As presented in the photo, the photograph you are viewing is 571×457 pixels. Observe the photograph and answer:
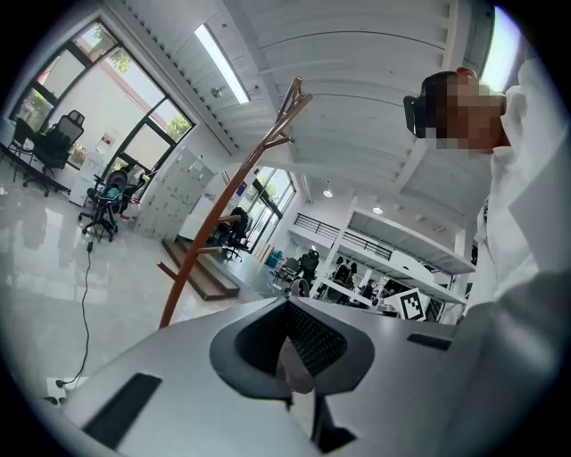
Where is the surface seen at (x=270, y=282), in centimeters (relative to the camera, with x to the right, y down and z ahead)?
(-39.8, 139.4, 350.1)

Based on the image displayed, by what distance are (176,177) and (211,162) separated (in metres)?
1.210

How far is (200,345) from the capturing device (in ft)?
0.278

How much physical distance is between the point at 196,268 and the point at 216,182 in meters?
2.104

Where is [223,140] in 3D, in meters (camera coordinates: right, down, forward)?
(-1.602, -2.342, 2.926)

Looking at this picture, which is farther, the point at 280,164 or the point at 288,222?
the point at 288,222

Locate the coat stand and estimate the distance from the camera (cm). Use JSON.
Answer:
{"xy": [233, 184], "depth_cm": 38.6}

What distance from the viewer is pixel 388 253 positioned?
20.171 feet

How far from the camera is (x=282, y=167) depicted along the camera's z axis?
9.354 ft

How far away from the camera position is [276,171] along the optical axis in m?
5.766

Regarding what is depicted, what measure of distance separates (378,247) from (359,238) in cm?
115.8

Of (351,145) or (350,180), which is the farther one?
(350,180)

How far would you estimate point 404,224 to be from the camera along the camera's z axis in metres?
5.730

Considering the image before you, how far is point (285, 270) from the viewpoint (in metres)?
3.473

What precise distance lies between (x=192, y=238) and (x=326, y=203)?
22.189 ft

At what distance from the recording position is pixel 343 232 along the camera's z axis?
54.89 inches

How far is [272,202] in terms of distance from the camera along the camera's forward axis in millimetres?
6326

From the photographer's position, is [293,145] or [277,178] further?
[277,178]
